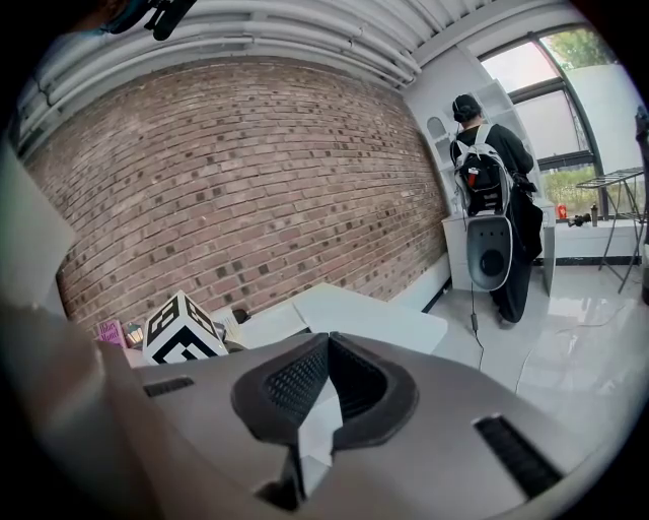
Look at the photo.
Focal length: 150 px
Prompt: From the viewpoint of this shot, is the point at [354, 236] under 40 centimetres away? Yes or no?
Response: no

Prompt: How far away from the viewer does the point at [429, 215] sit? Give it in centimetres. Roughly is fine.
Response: 141 centimetres

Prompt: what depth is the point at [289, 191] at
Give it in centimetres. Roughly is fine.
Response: 74 centimetres

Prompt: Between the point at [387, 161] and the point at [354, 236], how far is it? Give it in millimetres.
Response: 776 millimetres

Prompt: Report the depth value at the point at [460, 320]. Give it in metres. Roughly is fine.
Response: 1.02 metres

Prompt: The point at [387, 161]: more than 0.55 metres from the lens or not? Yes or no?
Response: yes

